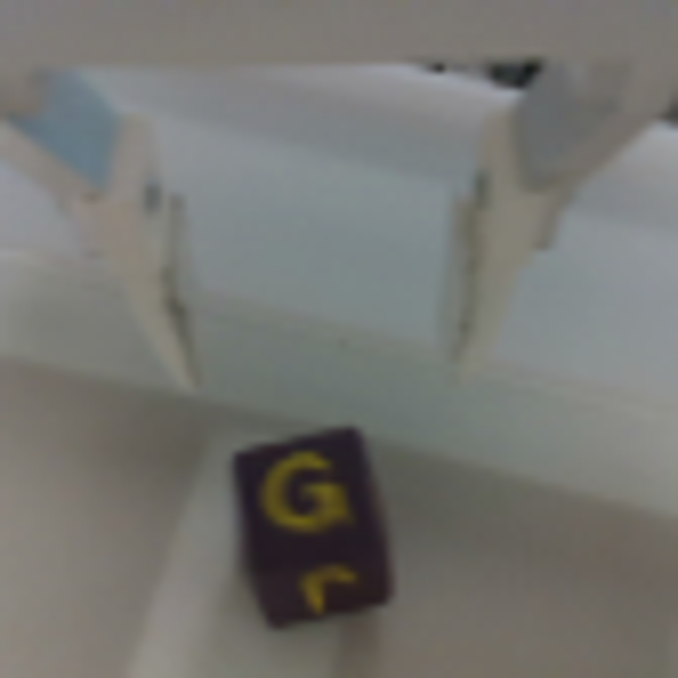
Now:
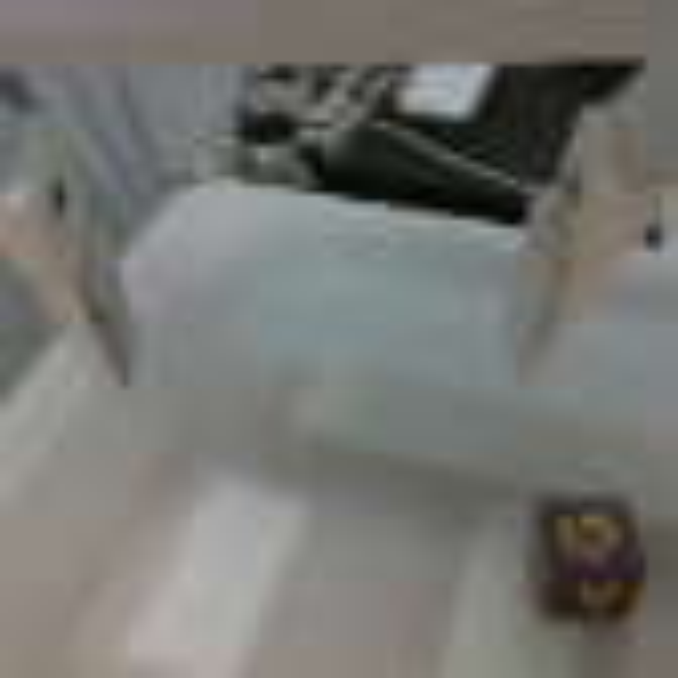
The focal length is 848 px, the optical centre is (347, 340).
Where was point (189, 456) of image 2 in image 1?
out of view
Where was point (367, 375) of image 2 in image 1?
[51, 262]
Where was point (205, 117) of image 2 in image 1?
out of view
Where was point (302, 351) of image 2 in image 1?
out of view
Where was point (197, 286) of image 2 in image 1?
out of view
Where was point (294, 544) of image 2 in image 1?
out of view
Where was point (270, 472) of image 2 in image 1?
out of view
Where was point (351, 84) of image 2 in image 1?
out of view
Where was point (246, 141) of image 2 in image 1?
out of view
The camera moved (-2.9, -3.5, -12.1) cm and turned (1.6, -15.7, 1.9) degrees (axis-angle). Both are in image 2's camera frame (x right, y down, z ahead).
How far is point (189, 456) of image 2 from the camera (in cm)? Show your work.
Match in image 1: out of view, so can't triangulate
Depth ≈ 39.9 cm
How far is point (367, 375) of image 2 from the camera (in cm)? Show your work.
Match in image 1: (51, 262)
Lens distortion: small
Without the rotation = (51, 262) rotated by (-1.6, 15.7, -1.9) degrees = (293, 295)
Disparity in y = 295 − 375 = -80 px
Pixels from centre = 295 − 340 = -45 px
Depth = (focal length × move down − pixels from centre × move ahead) ÷ disparity = (848 × (-3.5) − (-45) × (-12.1)) ÷ (-80) = (-2968 − 544.5) ÷ (-80) = -3512.5 ÷ (-80) = 43.9 cm
